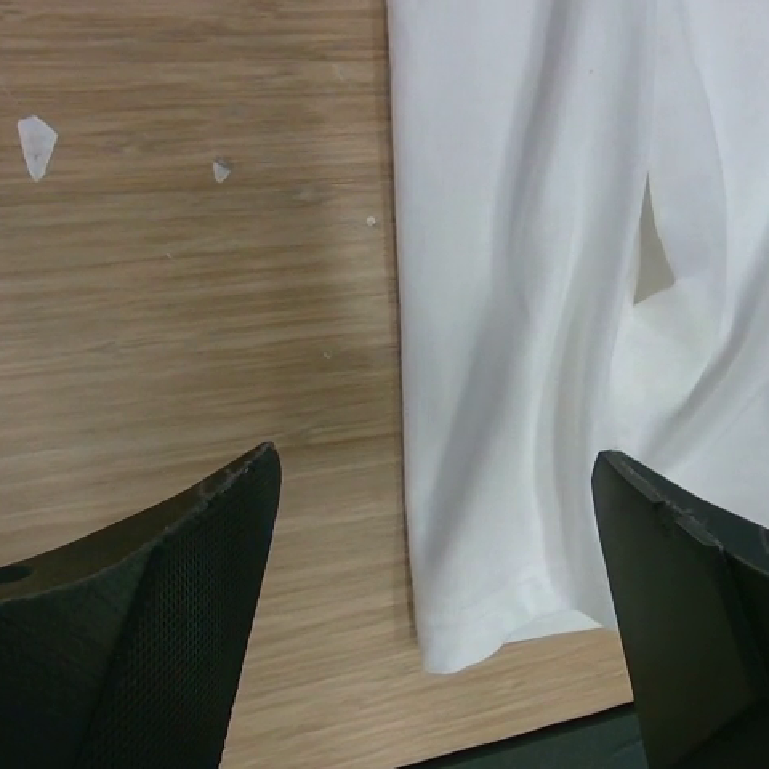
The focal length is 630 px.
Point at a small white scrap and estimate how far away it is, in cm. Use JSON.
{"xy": [39, 136], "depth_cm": 16.7}
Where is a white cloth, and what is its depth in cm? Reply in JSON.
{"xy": [697, 327], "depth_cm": 22.1}
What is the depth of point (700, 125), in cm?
21.3
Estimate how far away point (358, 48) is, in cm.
18.4
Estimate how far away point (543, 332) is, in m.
0.214
